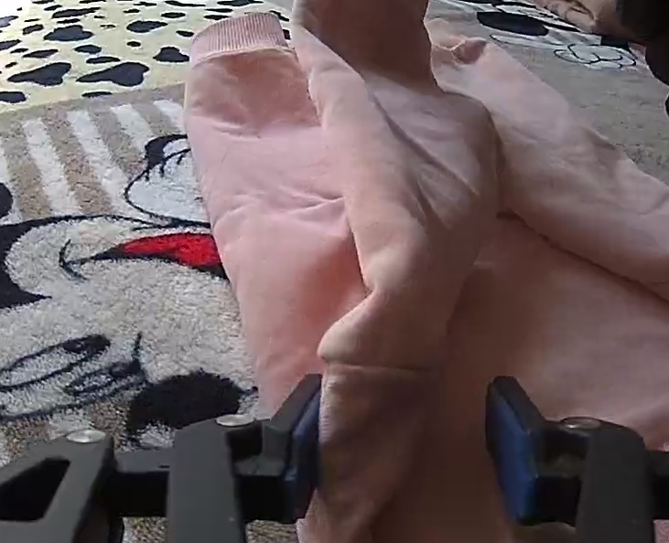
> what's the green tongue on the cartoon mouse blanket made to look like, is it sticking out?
the mouth area on the cartoon blanket is red, not green.
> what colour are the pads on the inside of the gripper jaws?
dark blue
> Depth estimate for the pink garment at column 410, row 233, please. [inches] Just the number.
6.3
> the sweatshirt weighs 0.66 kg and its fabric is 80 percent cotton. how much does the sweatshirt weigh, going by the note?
0.66 kg
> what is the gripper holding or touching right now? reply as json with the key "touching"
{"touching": "pink garment"}
